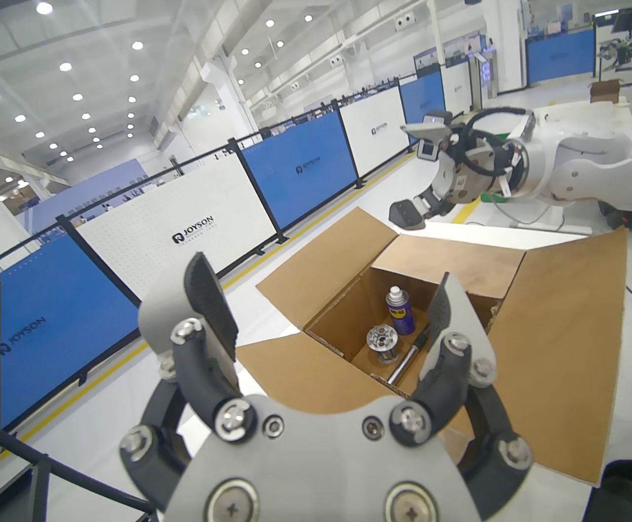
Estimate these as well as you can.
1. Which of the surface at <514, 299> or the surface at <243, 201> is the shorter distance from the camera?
the surface at <514, 299>
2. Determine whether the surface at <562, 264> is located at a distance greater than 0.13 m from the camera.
yes
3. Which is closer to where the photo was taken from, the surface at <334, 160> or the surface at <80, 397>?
the surface at <80, 397>
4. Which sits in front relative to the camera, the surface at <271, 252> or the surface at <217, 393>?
the surface at <217, 393>
